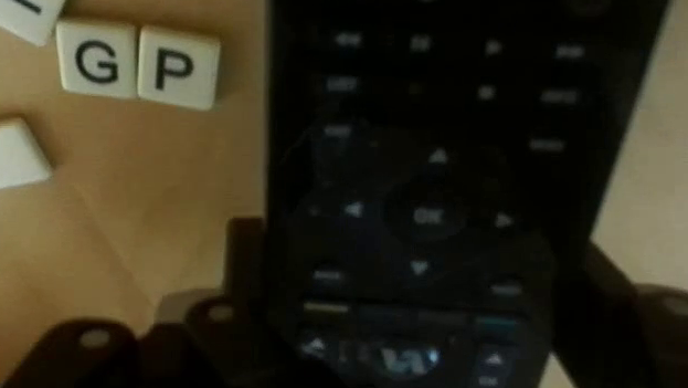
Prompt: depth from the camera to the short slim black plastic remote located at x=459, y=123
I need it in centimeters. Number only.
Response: 13.4

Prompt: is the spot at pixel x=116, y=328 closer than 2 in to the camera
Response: No

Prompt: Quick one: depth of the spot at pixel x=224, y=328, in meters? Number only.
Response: 0.119

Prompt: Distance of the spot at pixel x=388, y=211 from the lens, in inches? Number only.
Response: 5.6

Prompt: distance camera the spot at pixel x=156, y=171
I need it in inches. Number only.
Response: 8.2

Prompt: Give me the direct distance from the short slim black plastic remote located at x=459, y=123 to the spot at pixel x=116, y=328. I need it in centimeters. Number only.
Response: 6.3

